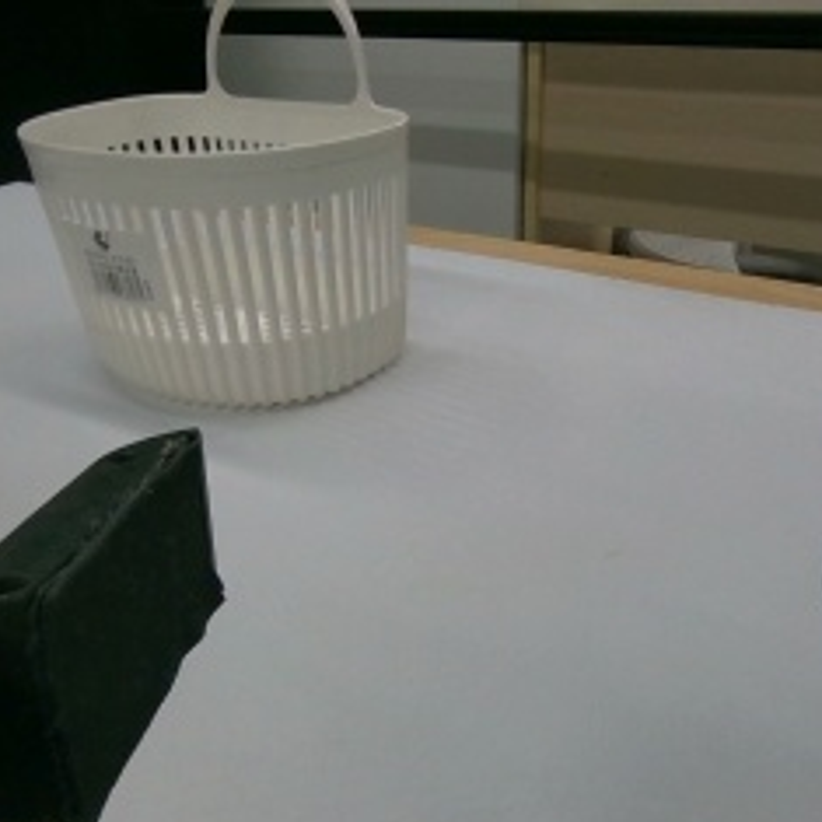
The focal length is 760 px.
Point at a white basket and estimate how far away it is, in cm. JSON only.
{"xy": [225, 201], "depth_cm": 25.5}
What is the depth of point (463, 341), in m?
0.36
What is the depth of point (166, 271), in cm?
27.0
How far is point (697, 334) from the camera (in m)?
0.36
